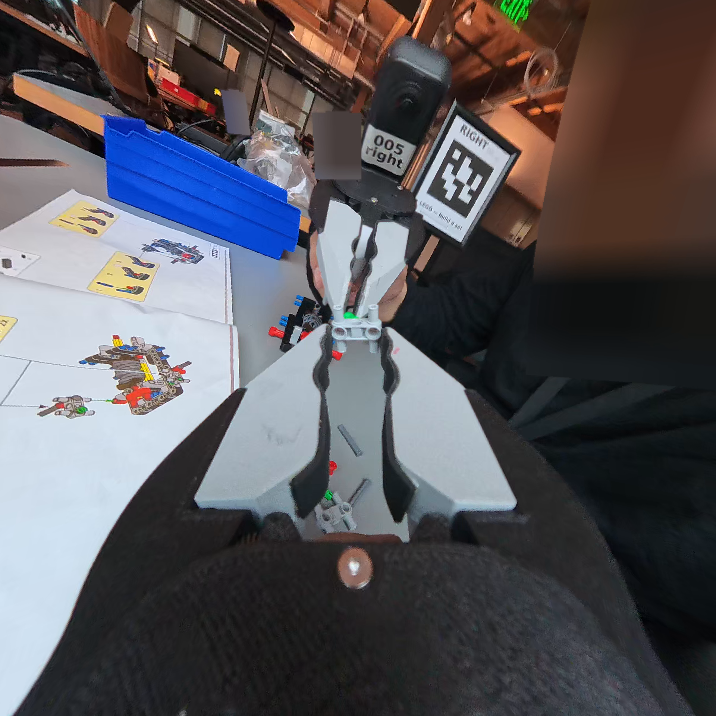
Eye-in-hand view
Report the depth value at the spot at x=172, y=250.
38.9 cm

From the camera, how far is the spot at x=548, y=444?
32.8 cm

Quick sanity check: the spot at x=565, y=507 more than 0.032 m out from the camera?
yes

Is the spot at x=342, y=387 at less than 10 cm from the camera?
no

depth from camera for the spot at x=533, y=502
6.3 cm

